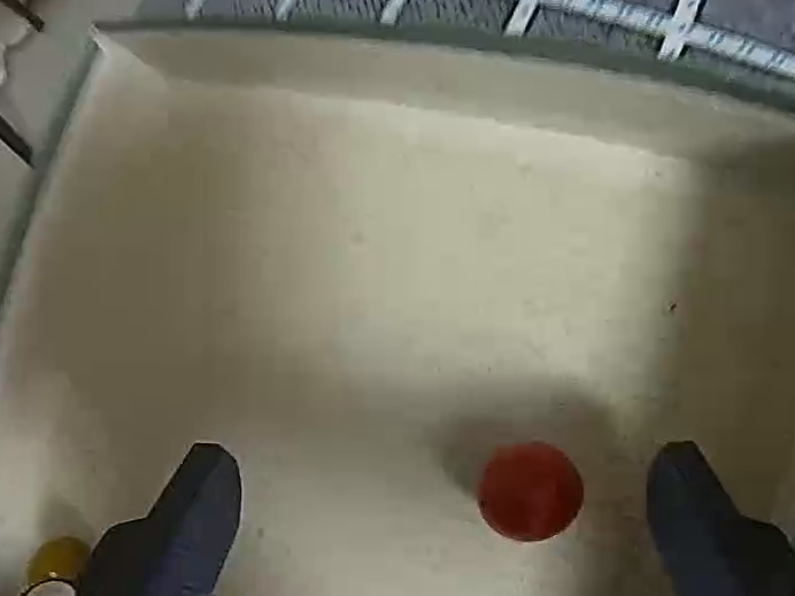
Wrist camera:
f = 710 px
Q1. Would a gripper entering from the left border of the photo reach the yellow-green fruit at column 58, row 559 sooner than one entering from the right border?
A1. yes

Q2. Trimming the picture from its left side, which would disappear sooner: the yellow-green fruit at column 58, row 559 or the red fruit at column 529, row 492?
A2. the yellow-green fruit

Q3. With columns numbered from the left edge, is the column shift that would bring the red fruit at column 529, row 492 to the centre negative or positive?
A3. negative

